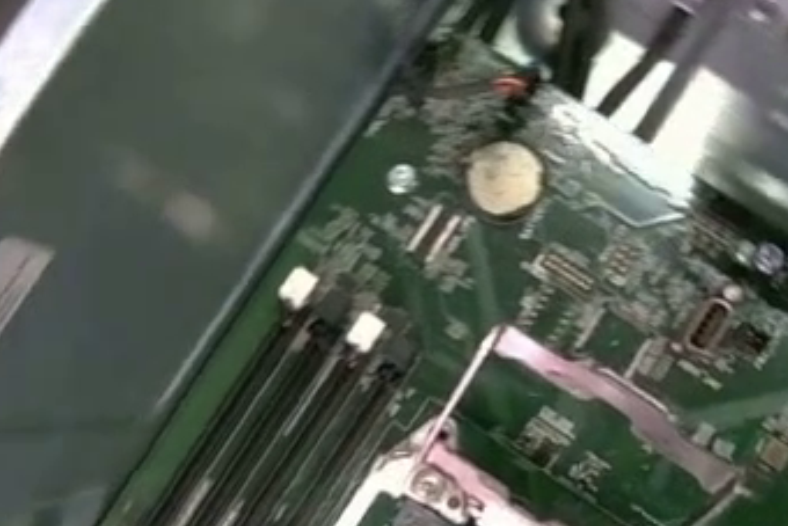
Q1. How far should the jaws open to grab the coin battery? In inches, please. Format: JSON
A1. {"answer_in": 0.8}

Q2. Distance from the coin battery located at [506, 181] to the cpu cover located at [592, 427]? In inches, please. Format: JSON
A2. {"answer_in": 2.7}

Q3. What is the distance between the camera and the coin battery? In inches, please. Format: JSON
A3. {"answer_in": 9.6}

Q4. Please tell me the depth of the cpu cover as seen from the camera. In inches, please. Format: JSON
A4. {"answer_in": 9.6}

